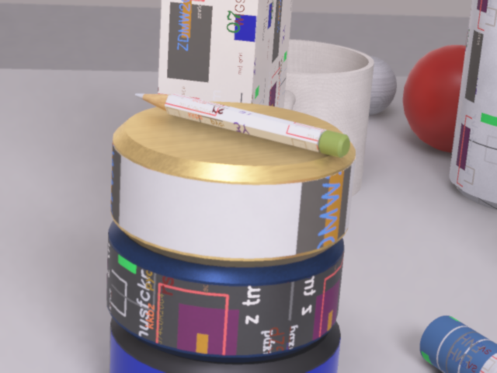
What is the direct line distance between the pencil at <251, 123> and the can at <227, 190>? 3.8 centimeters.
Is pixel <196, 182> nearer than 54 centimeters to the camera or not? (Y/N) Y.
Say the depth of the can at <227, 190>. 35.4 centimeters.
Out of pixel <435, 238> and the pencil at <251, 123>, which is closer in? The pencil at <251, 123>.
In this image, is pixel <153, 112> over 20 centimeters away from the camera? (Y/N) Y.
